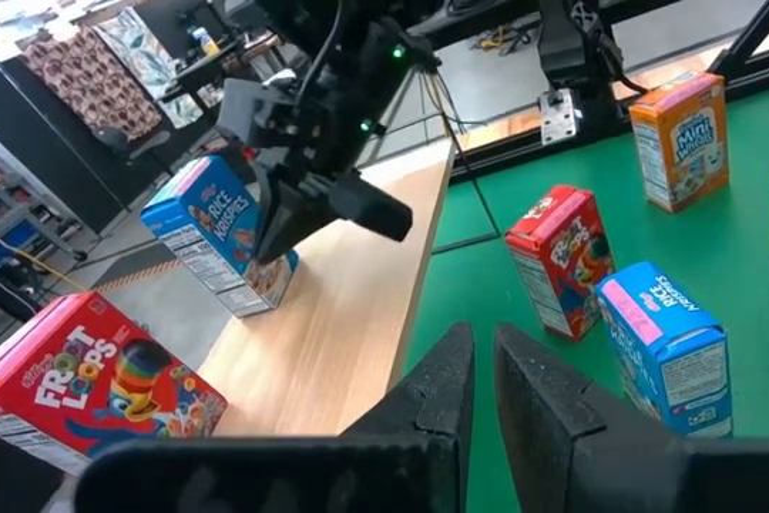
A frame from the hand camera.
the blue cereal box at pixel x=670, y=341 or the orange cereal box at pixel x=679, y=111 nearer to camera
blue cereal box
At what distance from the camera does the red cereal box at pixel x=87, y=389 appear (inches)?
10.0
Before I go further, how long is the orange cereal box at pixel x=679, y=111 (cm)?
12.6
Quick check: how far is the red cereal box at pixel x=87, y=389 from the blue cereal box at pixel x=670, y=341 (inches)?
12.7
